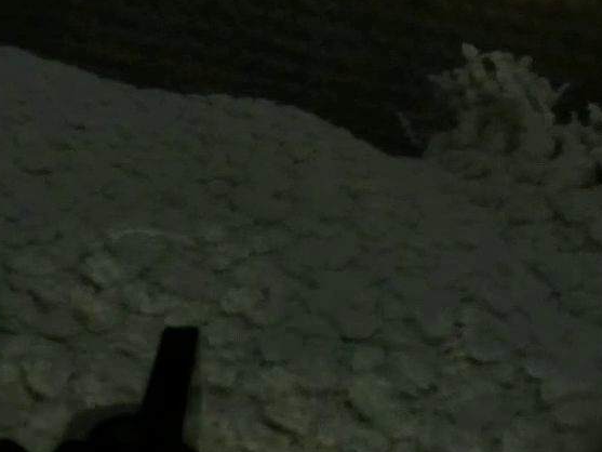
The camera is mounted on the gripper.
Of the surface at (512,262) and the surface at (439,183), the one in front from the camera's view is the surface at (512,262).
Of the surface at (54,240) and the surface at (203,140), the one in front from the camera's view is the surface at (54,240).
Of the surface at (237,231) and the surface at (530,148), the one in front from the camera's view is the surface at (237,231).
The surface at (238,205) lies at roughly 24 centimeters from the camera.
